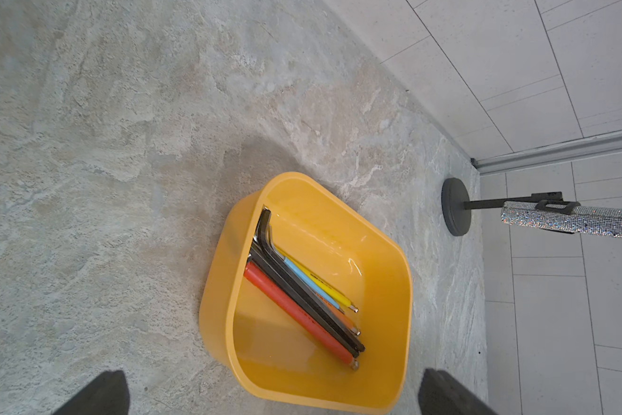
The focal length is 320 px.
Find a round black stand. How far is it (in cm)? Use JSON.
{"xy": [454, 197], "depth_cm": 62.3}
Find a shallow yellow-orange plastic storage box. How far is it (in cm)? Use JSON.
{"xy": [284, 367], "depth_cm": 30.6}
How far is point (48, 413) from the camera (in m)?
0.189
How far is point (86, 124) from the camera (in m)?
0.221
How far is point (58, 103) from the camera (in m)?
0.211
